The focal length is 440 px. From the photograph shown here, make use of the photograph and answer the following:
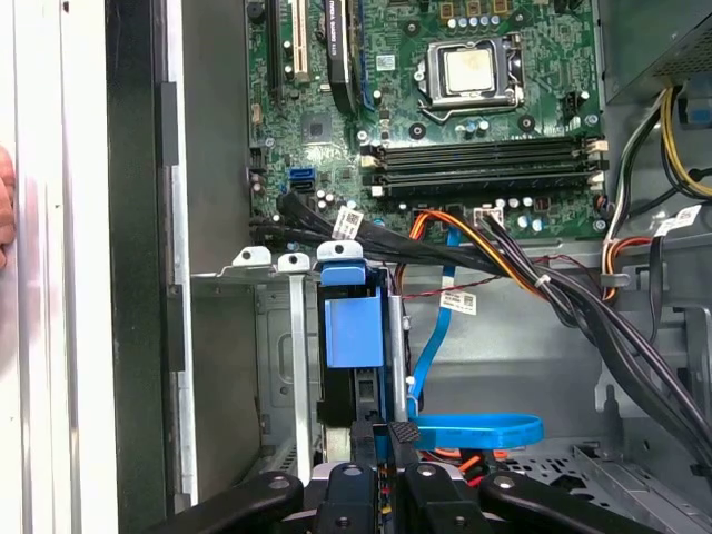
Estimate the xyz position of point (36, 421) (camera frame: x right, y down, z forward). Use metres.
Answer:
(-0.250, 0.116, 0.343)

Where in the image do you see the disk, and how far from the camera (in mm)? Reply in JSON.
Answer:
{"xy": [358, 335], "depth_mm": 167}

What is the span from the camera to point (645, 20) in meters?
0.260

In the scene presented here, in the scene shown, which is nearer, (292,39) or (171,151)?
(171,151)

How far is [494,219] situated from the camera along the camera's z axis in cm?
26.9

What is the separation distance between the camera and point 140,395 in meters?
0.156

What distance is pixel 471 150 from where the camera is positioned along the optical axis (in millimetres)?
299

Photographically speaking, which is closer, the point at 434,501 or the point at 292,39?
the point at 434,501

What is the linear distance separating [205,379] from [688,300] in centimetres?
24.9

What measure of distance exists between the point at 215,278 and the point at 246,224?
0.119 meters

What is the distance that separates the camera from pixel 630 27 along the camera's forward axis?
0.276 m

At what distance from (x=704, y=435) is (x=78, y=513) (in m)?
0.410

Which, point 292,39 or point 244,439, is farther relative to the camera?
point 292,39

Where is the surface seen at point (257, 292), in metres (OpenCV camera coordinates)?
(-0.071, 0.014, 0.325)

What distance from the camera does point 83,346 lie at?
343 mm

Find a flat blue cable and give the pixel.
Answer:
[472, 427]

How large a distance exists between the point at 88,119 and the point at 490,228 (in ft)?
1.061

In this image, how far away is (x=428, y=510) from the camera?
0.093 metres

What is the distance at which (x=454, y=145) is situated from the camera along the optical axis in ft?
0.988
